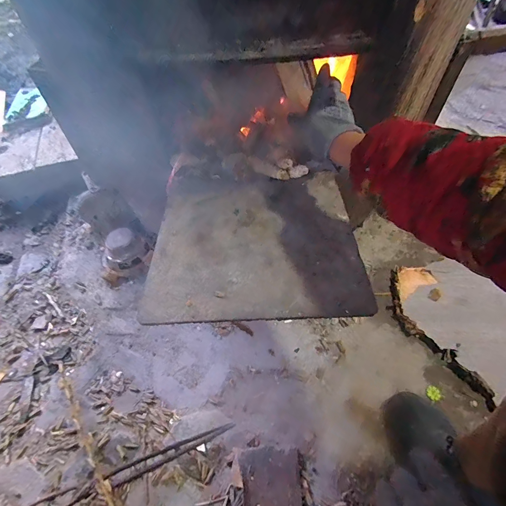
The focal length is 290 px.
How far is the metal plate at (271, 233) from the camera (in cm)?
51.1
